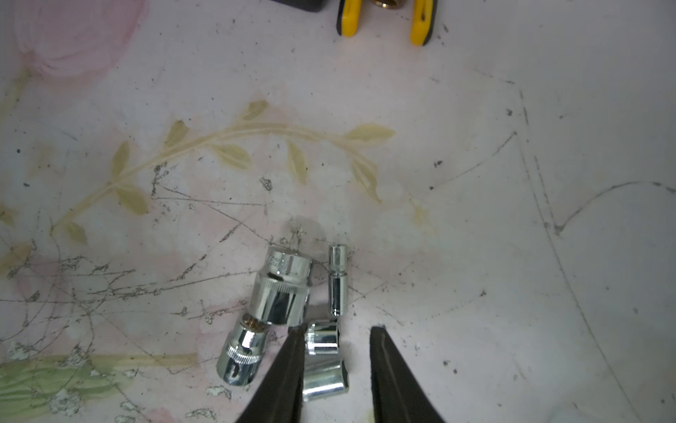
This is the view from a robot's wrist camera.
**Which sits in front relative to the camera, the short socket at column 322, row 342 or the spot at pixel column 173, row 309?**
The short socket at column 322, row 342.

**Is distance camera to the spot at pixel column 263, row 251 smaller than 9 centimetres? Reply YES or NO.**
NO.

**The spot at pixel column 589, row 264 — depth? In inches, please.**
Around 5.0 inches.

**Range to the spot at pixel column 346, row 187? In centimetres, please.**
Around 14.5 centimetres.

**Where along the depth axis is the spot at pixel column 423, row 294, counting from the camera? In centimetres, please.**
Around 13.9 centimetres.

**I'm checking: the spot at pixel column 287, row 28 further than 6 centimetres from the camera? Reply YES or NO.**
YES.

